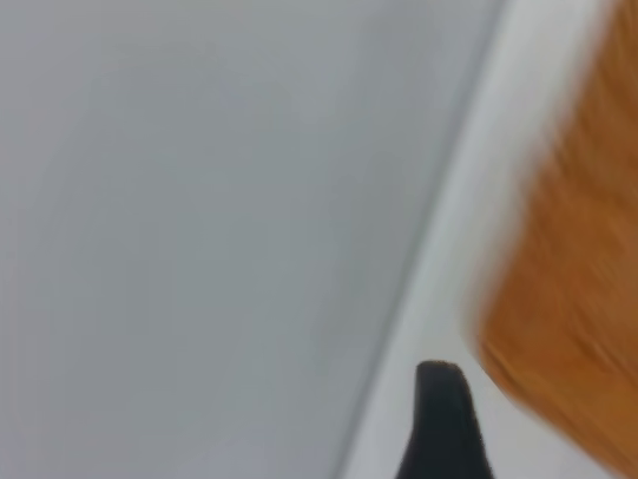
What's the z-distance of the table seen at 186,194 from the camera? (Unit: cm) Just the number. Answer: 56.1
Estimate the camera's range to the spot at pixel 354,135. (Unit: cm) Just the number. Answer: 63.2
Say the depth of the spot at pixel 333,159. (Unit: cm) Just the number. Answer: 62.5
